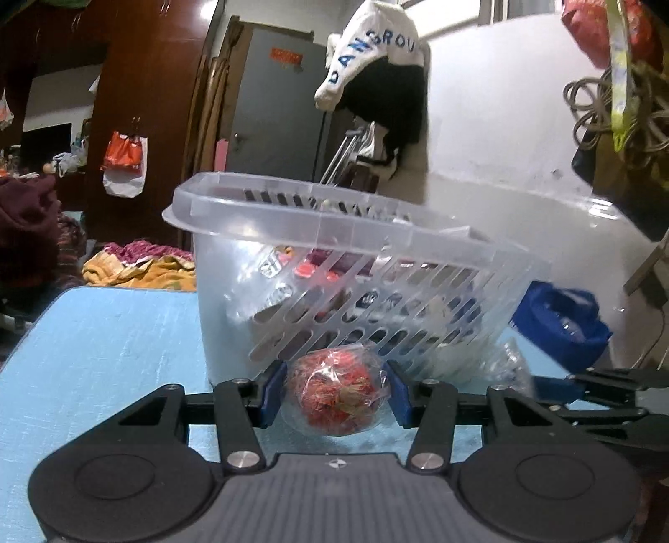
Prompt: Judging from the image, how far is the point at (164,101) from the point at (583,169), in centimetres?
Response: 232.3 centimetres

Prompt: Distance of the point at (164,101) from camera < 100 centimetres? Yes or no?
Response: no

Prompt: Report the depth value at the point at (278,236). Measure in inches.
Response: 5.3 inches

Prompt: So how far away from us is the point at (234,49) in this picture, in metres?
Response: 1.942 metres

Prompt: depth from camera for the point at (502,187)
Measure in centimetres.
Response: 83.4 centimetres

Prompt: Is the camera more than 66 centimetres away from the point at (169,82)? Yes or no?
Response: yes

